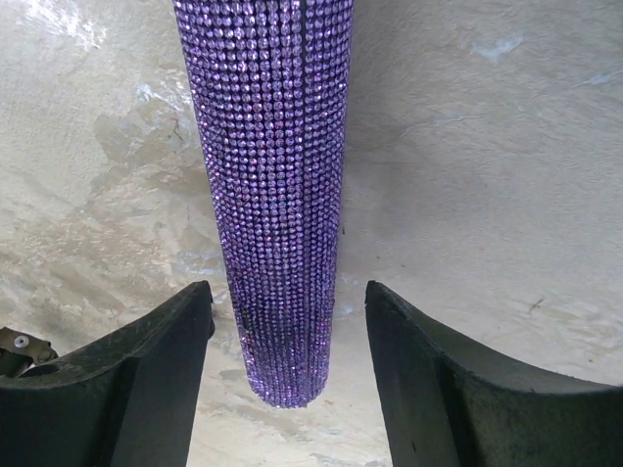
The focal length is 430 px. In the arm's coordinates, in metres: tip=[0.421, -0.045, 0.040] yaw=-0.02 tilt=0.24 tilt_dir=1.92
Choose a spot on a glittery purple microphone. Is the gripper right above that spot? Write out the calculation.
Glittery purple microphone: at (265, 43)
Spot straight below the gripper: (284, 313)
Error right in the picture ≈ -0.002 m
Error up in the picture ≈ 0.089 m
Picture right, in the arm's axes = (cos(yaw), sin(yaw)) = (cos(-0.02), sin(-0.02)) = (1.000, -0.020)
Picture up, in the arm's axes = (-sin(yaw), cos(yaw)) = (0.020, 1.000)
Move = error right · picture right + error up · picture up = -0.002 · (1.000, -0.020) + 0.089 · (0.020, 1.000) = (0.000, 0.089) m
Target = tip + move = (0.421, -0.045) + (0.000, 0.089) = (0.421, 0.044) m
Length of the move = √(0.000² + 0.089²) = 0.089 m
Lined up (within 0.02 m)? 0.089 ≥ 0.02, so no
